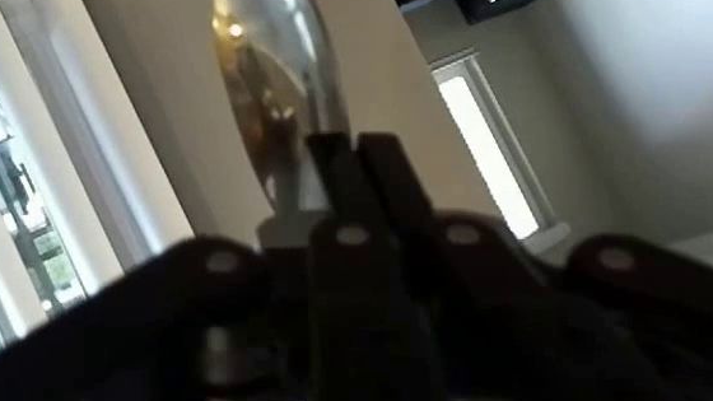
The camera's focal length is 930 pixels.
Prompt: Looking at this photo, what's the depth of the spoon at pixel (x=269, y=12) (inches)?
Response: Around 7.2 inches

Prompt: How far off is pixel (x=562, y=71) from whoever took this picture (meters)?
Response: Around 4.286 meters

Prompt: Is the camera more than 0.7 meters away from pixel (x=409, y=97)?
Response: Yes

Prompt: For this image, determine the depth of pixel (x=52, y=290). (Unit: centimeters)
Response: Around 89.3 centimeters

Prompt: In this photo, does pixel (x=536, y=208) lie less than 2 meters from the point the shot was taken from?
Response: No

